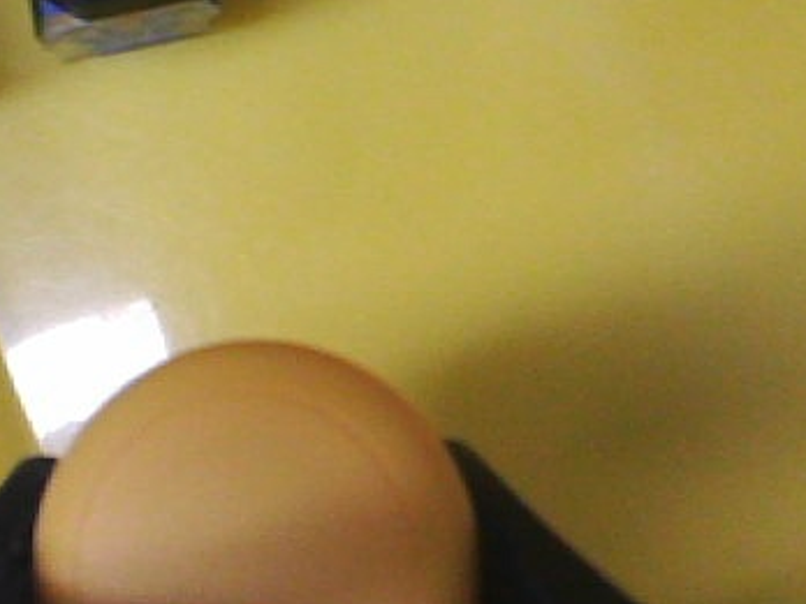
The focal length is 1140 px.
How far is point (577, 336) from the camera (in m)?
0.23
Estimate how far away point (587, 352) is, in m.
0.23
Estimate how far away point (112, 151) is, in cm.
24.0
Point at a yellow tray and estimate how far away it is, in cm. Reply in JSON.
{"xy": [607, 160], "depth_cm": 23.8}
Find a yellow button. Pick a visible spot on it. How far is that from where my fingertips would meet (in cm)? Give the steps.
Where the fingertips would meet: pixel (262, 540), depth ≈ 11.7 cm
Yellow button: pixel (258, 542), depth ≈ 8.6 cm
Ahead = object depth - fingertip depth = 8.6 - 11.7 = -3.1 cm
Right of the fingertips ≈ -0.1 cm
Down from the fingertips ≈ -0.8 cm
Distance = sqrt(ahead^2 + right^2 + down^2) = sqrt((-3.1)^2 + (-0.1)^2 + (-0.8)^2) = 3.2 cm
